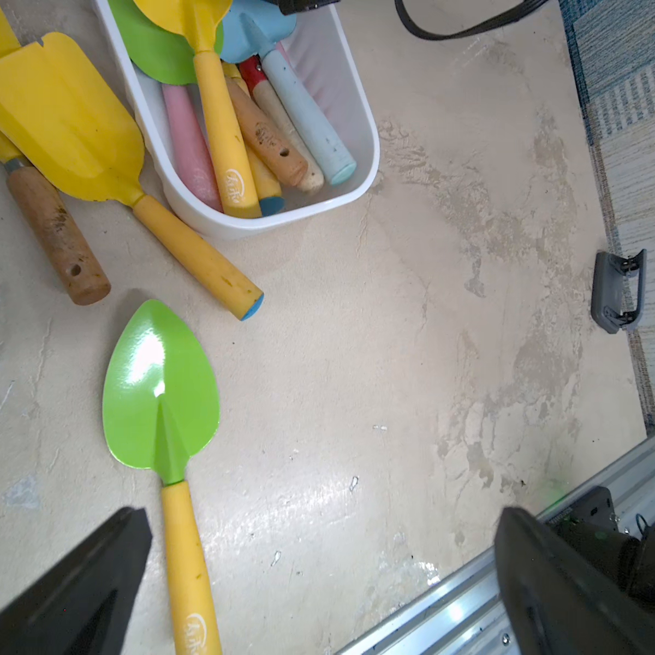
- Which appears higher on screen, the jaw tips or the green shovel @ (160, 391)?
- the green shovel @ (160, 391)
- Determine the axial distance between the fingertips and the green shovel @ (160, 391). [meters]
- 0.131 m
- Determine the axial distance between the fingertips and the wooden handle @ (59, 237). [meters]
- 0.143 m
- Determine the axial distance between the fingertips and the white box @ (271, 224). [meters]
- 0.170 m
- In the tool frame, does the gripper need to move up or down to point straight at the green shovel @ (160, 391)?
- down
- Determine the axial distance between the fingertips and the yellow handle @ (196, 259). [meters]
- 0.177 m
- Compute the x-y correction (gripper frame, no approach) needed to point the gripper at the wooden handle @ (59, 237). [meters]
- 0.150 m left, then 0.032 m up
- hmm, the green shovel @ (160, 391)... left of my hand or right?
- left
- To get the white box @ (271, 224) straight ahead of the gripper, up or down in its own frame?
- up
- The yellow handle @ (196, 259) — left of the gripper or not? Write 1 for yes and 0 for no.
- 1
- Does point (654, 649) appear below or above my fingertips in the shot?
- below
